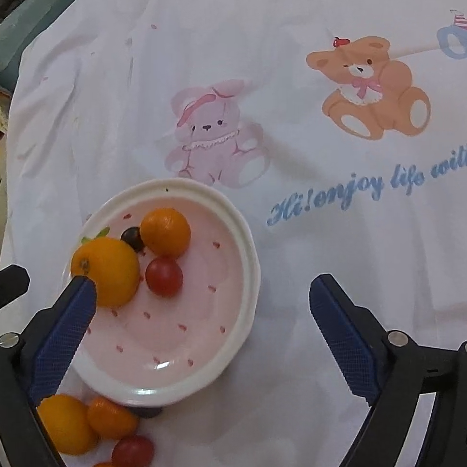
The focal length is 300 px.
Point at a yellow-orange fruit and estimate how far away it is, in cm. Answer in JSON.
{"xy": [66, 424], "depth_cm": 17.2}
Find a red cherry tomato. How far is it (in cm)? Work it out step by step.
Location: (164, 275)
Endpoints: (144, 275), (183, 280)
Size in pixels = sqrt((183 - 144)^2 + (280 - 275)^2) = 39 px
Physical size ≈ 3.2 cm
Distance = focal length * physical size / size in pixels = 300 * 3.2 / 39 = 24.6 cm
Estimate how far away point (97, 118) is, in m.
0.39
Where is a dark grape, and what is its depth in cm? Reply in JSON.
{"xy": [133, 238], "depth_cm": 27.1}
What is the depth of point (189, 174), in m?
0.29
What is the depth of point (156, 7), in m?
0.42
